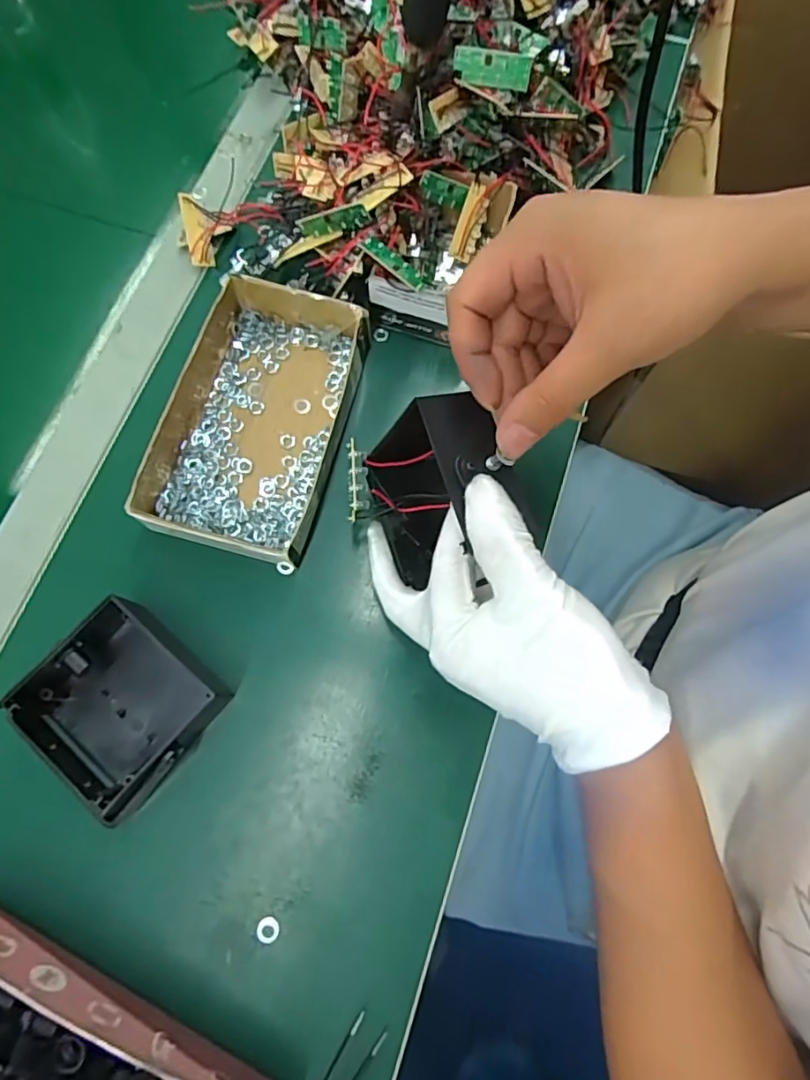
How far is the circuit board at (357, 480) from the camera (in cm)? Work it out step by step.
Edge pixels: (352, 437), (355, 523)
Actual size ~ 5.1 cm
Size in the image = sqrt((355 - 352)**2 + (523 - 437)**2) = 86 px
Focal length ~ 550 px
Depth = focal length * actual size / size in the image = 550 * 5.1 / 86 = 32.6 cm
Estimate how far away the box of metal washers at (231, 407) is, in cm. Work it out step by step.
Edge pixels: (296, 290), (208, 546)
Actual size ~ 17.8 cm
Size in the image = sqrt((296 - 208)**2 + (546 - 290)**2) = 271 px
Depth = focal length * actual size / size in the image = 550 * 17.8 / 271 = 36.1 cm
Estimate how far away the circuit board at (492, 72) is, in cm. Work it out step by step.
Edge pixels: (453, 62), (531, 74)
Actual size ~ 4.9 cm
Size in the image = sqrt((531 - 453)**2 + (74 - 62)**2) = 79 px
Depth = focal length * actual size / size in the image = 550 * 4.9 / 79 = 34.1 cm
